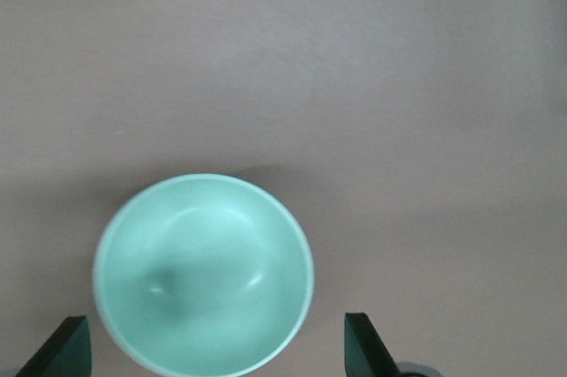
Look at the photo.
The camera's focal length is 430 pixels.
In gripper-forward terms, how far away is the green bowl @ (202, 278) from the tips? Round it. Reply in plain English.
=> About 14 cm.
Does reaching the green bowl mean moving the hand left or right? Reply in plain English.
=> I'd say left.
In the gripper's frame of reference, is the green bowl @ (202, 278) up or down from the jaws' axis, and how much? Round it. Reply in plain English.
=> Go 4 cm down.
